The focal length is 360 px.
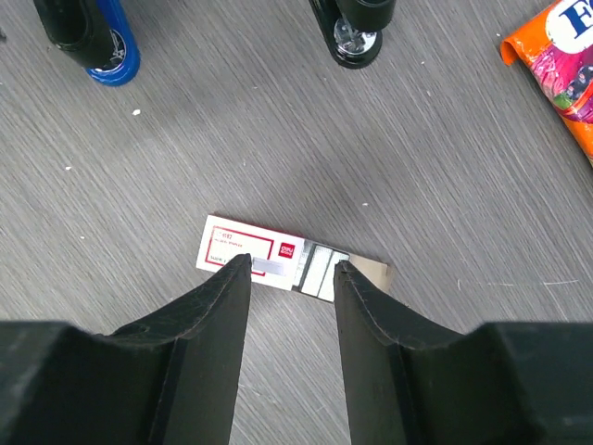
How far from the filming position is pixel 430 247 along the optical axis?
0.27 m

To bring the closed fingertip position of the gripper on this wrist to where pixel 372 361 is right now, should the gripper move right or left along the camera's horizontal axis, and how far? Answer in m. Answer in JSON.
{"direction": "right", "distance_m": 0.018}

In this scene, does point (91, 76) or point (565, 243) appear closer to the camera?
point (91, 76)

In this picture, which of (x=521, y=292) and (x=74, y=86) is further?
(x=521, y=292)

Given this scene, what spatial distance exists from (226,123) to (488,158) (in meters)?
0.19

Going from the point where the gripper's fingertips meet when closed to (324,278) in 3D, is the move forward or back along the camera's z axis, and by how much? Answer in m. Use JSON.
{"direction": "forward", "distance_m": 0.112}

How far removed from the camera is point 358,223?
26.6 centimetres

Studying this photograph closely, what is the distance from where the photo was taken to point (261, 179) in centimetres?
25.9

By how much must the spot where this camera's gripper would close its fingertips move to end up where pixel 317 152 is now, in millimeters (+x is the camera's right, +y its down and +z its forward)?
(17, -68, 110)

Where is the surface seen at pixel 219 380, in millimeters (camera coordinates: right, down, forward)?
(-20, 40, 92)

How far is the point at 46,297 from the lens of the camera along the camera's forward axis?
261 millimetres

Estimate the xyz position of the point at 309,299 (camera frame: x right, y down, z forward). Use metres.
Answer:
(0.008, 0.058, 0.271)

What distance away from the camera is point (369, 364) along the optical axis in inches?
2.99

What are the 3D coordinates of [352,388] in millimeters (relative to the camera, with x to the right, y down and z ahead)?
(15, 45, 98)

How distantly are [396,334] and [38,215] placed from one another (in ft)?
0.90

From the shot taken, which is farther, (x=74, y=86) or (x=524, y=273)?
(x=524, y=273)

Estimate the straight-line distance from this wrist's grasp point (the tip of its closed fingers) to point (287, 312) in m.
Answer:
0.13

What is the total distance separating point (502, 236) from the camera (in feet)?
0.89

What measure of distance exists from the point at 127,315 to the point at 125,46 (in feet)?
0.61

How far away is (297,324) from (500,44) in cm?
24.6

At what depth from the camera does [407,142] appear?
0.857 feet

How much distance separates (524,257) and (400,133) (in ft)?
0.44

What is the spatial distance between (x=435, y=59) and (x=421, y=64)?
11 mm

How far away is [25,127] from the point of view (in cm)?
24.7

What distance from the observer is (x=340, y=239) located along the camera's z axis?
26.7cm
